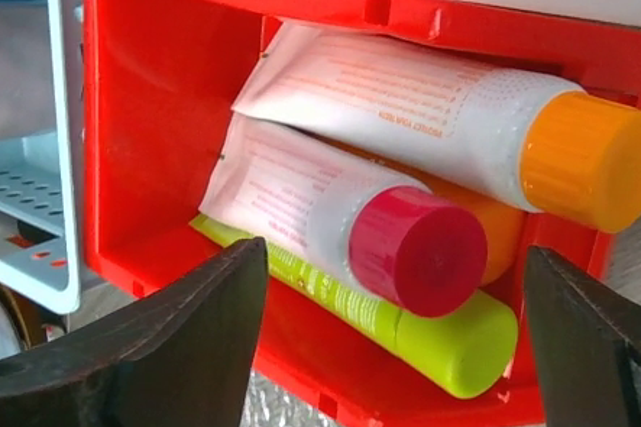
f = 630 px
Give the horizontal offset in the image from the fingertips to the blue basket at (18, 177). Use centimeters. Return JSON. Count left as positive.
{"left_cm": 23.1}

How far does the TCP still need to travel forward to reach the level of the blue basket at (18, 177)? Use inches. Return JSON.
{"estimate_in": 6.4}

